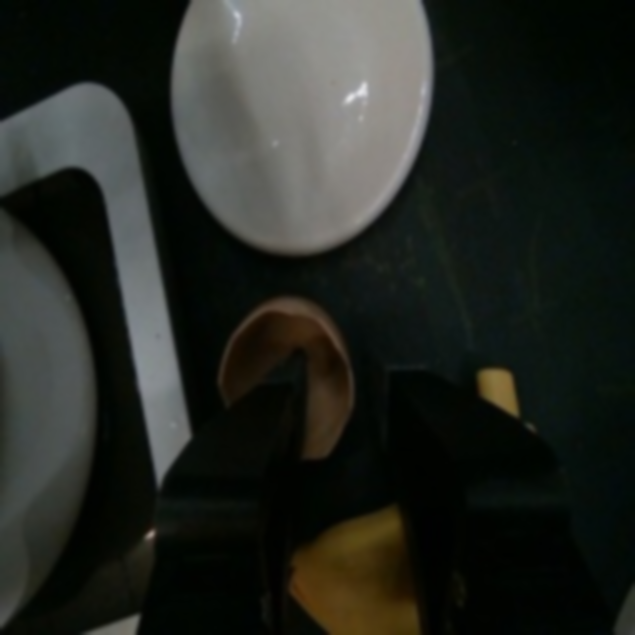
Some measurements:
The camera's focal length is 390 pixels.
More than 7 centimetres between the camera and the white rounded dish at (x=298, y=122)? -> yes
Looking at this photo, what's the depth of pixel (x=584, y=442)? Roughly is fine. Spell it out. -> fourteen centimetres
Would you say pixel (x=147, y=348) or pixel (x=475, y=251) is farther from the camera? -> pixel (x=475, y=251)
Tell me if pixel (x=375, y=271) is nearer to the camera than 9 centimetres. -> no
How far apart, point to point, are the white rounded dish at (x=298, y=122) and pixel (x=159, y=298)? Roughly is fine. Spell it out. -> seven centimetres
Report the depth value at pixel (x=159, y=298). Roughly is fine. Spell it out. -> thirteen centimetres
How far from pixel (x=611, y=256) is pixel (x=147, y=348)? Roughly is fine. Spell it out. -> sixteen centimetres
